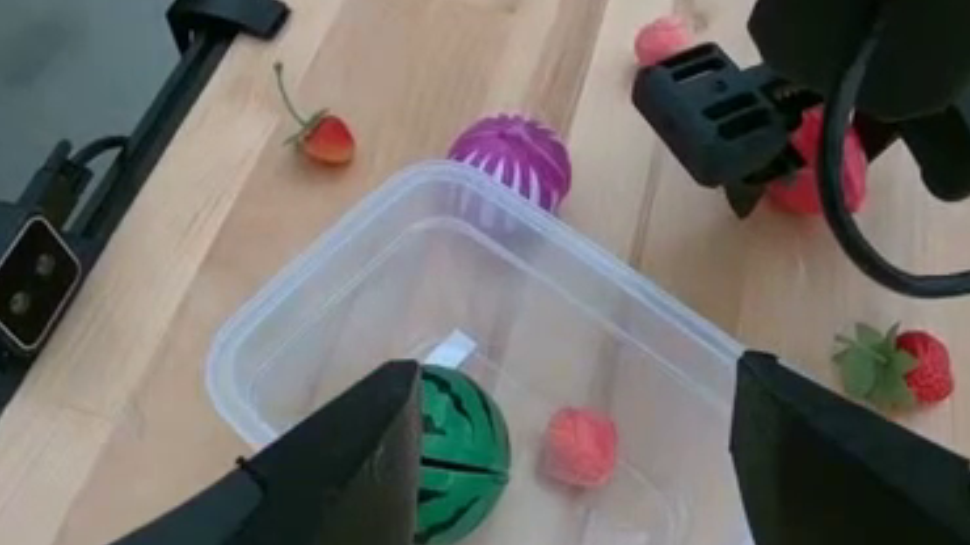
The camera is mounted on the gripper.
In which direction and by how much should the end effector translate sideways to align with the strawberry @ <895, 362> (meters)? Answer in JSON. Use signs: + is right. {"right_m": 0.151}
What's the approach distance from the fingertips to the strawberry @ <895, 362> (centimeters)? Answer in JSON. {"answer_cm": 20.4}
